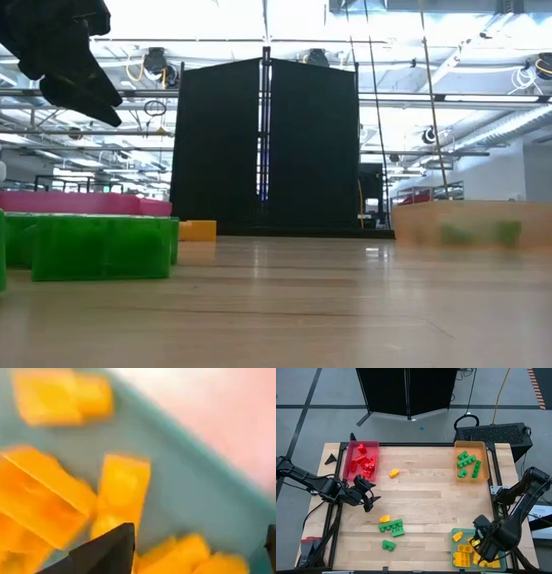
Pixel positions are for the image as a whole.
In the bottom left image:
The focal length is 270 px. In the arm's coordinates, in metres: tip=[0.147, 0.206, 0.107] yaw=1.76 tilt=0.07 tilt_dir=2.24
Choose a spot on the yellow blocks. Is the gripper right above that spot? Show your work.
Yellow blocks: pixel (44, 502)
Going straight down, the gripper lands at: (182, 460)
Error right in the image ≈ -0.095 m
Error up in the image ≈ -0.015 m
Image right, in the arm's axes = (cos(yaw), sin(yaw)) = (cos(1.76), sin(1.76)) = (-0.188, 0.982)
Image up, in the arm's axes = (-sin(yaw), cos(yaw)) = (-0.982, -0.188)
Move = error right × image right + error up × image up = -0.095 × (-0.188, 0.982) + (-0.015) × (-0.982, -0.188) = (0.033, -0.090) m
New position = tip + move = (0.147, 0.206) + (0.033, -0.090) = (0.180, 0.116) m
Length of the move = √(0.033² + (-0.090)²) = 0.096 m
Lined up (within 0.02 m)? 0.096 ≥ 0.02, so no
